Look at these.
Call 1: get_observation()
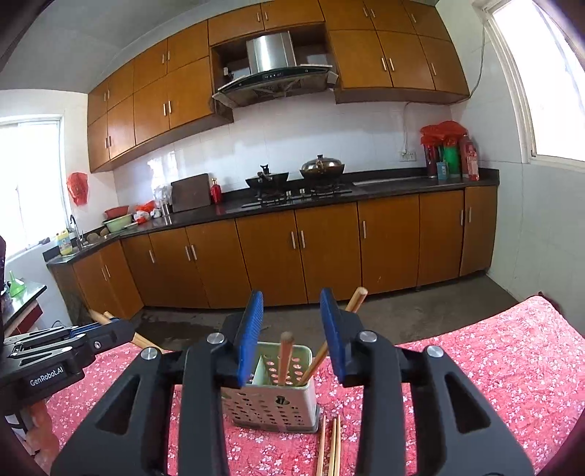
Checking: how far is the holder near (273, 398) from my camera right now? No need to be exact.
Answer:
0.2 m.
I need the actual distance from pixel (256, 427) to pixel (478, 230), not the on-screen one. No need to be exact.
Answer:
1.8 m.
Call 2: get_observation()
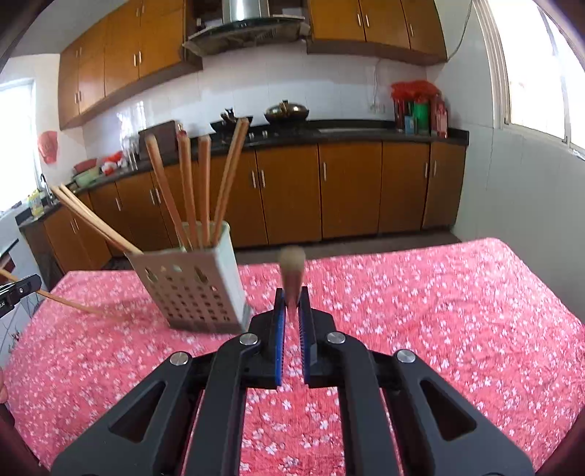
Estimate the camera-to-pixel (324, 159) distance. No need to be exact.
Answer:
1.3 m.
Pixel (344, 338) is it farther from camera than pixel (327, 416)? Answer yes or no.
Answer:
No.
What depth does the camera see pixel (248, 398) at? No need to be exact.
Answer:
0.2 m.
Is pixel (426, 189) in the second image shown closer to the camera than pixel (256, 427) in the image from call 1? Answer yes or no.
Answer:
No.
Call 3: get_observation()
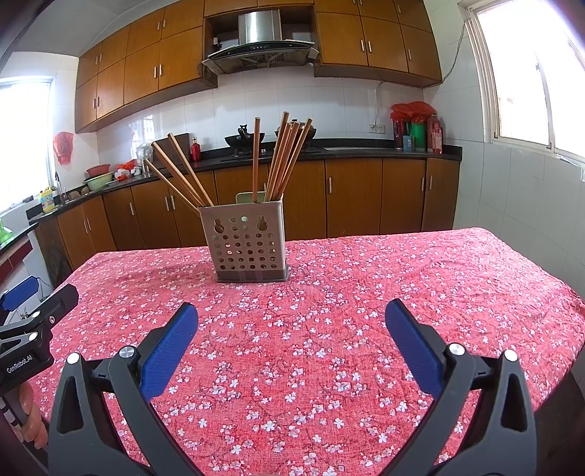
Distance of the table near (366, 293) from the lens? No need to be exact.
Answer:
0.3 m.
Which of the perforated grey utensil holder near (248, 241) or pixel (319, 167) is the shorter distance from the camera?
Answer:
The perforated grey utensil holder near (248, 241).
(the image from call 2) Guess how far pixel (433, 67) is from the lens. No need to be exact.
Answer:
1.3 m.
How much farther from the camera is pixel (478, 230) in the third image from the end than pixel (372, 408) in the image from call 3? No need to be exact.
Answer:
1.1 m.
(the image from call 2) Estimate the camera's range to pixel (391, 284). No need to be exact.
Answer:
0.4 m.
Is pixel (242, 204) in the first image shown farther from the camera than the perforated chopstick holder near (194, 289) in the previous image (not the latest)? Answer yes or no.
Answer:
Yes.
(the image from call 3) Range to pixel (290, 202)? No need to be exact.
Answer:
1.6 m.
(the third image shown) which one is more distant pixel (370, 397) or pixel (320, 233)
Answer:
Pixel (320, 233).
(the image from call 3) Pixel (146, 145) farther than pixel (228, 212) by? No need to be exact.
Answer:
1.4 m.
